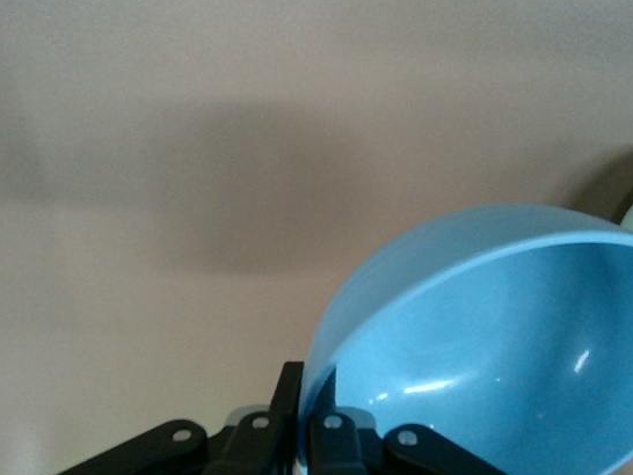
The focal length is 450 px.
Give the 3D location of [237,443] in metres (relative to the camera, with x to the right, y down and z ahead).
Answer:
(-0.019, 0.049, 0.108)

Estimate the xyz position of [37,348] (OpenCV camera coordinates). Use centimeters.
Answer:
(-25.4, 10.1, 42.0)

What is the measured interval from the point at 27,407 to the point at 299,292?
0.31 m

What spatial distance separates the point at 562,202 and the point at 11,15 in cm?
39.0

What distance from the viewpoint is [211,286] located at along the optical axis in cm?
37.9

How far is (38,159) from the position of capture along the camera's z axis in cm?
32.1

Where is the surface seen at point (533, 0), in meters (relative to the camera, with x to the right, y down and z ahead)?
(0.131, -0.143, 0.263)

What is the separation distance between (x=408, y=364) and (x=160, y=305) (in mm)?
261

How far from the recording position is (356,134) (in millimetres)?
309

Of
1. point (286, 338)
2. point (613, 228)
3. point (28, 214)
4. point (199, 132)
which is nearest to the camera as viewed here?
point (613, 228)

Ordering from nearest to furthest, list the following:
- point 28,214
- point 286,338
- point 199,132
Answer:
point 199,132
point 28,214
point 286,338

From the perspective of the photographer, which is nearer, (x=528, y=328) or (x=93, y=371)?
(x=528, y=328)

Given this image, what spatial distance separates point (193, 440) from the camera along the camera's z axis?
11.0cm

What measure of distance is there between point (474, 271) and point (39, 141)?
299 mm

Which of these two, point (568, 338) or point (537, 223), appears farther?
point (568, 338)

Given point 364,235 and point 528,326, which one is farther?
point 364,235

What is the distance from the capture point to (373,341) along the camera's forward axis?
0.605 ft

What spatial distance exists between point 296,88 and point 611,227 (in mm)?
219

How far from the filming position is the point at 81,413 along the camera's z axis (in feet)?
1.53

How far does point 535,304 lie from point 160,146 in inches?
10.06

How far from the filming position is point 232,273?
0.37 m

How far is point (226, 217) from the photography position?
34.4 centimetres

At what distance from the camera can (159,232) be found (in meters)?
0.35
